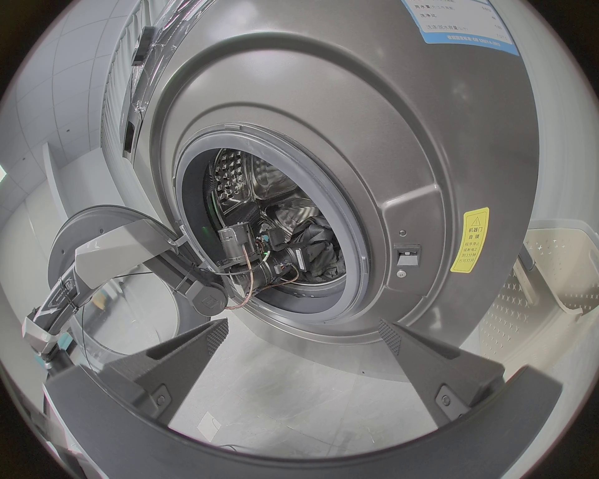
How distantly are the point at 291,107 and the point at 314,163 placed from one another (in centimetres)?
4.3

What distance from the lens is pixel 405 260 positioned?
120 mm

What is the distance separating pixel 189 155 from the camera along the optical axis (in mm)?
155

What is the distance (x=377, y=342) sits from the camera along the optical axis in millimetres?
212

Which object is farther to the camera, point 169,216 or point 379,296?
point 169,216

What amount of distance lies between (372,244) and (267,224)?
49.0 cm

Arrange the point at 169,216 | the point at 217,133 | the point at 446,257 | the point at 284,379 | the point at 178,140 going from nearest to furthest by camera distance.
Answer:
1. the point at 446,257
2. the point at 217,133
3. the point at 178,140
4. the point at 169,216
5. the point at 284,379

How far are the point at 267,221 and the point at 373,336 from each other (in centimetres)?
48.4

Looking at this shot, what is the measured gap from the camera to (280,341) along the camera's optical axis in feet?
1.51

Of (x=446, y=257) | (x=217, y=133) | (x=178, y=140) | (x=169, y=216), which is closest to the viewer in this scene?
(x=446, y=257)

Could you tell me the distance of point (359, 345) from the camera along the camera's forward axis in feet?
0.79

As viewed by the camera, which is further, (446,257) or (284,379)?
(284,379)

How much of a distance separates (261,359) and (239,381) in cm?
12.3

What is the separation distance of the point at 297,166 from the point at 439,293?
0.17 m

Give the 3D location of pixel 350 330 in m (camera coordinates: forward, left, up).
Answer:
(0.228, -0.081, -0.143)

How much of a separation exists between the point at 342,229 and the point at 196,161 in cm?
19.4

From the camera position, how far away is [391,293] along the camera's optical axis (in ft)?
0.48

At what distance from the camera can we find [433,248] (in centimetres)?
10.0

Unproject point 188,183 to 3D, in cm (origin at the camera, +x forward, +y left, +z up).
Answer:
(20.7, 16.6, 8.4)

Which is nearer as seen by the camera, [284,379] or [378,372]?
[378,372]

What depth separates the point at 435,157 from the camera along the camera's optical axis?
2.71 inches

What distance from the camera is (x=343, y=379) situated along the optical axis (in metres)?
0.38

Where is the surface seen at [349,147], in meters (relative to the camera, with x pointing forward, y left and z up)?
(0.093, -0.032, 0.059)
